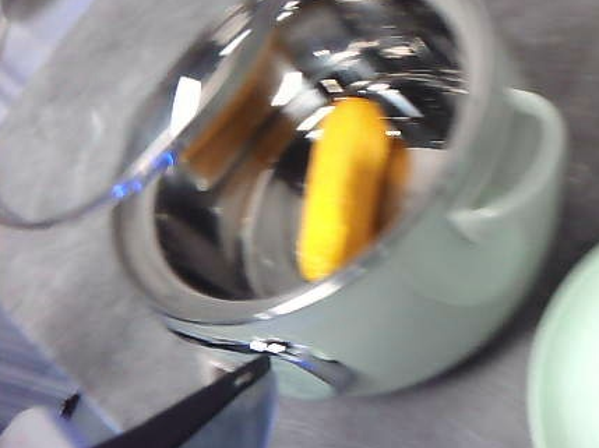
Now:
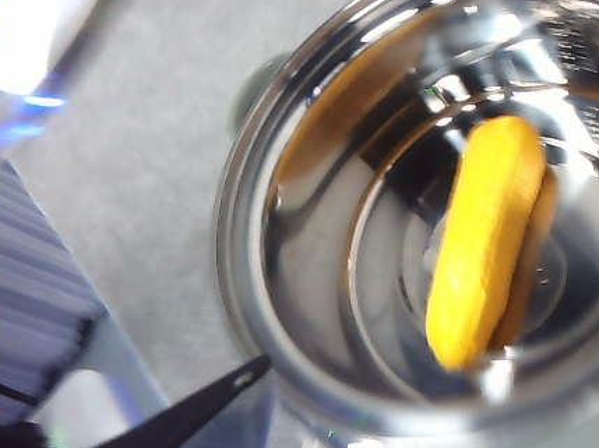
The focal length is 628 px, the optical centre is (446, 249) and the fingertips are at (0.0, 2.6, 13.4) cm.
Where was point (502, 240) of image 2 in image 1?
[357, 188]
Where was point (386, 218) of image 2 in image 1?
[274, 203]
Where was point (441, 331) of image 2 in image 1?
[313, 263]
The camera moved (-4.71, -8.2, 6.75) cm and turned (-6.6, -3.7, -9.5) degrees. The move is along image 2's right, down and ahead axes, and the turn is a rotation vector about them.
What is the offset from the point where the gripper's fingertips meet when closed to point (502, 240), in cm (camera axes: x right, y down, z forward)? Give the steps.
Match in image 1: (357, 188)
Lens distortion: small
Corrected for the turn = (357, 188) rotated by (6.6, 3.7, 9.5) degrees = (414, 104)
Disparity in y = 104 - 240 = -136 px
Pixels from centre = 104 - 249 = -145 px
Depth = (focal length * move down - pixels from centre * move ahead) / disparity = (628 * (-8.2) - (-145) * 6.75) / (-136) = (-5149.6 - (-978.75)) / (-136) = -4170.85 / (-136) = 30.7 cm
Right of the camera = (x - centre x) * depth / focal length = (502 - 446) * 30.7 / 628 = 2.7 cm
Down from the camera = (y - centre y) * depth / focal length = (240 - 249) * 30.7 / 628 = -0.4 cm
Offset = (right, down, depth) - fingertips = (2.7, -0.4, 30.7) - (0.0, 2.6, 13.4) = (2.7, -3.0, 17.3) cm
Between the fingers? no
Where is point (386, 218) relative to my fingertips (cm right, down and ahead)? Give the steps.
Match in image 1: (274, 203)
Lens distortion: small
Corrected for the turn = (274, 203) rotated by (6.6, 3.7, 9.5) degrees = (330, 106)
Disparity in y = 106 - 218 = -112 px
Pixels from centre = 106 - 249 = -143 px
Depth = (focal length * move down - pixels from centre * move ahead) / disparity = (628 * (-8.2) - (-143) * 6.75) / (-112) = (-5149.6 - (-965.25)) / (-112) = -4184.35 / (-112) = 37.4 cm
Right of the camera = (x - centre x) * depth / focal length = (386 - 446) * 37.4 / 628 = -3.6 cm
Down from the camera = (y - centre y) * depth / focal length = (218 - 249) * 37.4 / 628 = -1.8 cm
Offset = (right, down, depth) - fingertips = (-3.6, -1.8, 37.4) - (0.0, 2.6, 13.4) = (-3.6, -4.4, 24.0) cm
Between the fingers? no
